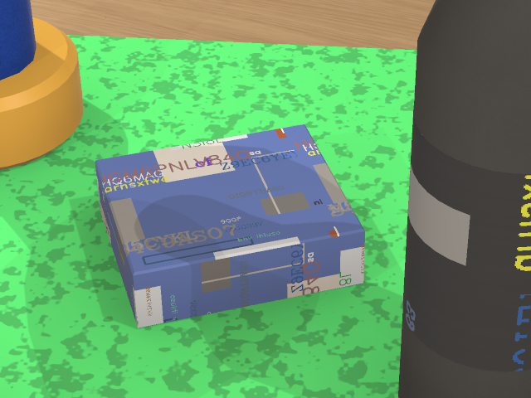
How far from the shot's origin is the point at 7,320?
0.519 m

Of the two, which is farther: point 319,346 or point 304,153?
point 304,153

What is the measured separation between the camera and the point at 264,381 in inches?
19.32

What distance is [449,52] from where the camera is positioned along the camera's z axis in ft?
1.264

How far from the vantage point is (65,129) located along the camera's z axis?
60.5 cm

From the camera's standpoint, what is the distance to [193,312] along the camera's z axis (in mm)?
517

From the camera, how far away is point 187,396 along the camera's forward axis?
1.593 feet

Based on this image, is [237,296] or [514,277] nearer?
[514,277]

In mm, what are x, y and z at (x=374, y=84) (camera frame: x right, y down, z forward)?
(50, -53, 647)

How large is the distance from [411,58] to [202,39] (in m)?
0.103

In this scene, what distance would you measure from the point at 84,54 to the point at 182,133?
0.086 metres

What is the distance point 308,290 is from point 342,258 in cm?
1.8

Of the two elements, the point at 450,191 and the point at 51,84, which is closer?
the point at 450,191

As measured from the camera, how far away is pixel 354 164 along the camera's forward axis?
59.6cm

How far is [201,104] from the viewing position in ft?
2.087

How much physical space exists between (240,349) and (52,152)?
0.496 ft

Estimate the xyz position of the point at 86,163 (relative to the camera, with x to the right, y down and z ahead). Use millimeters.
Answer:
(-76, -15, 600)
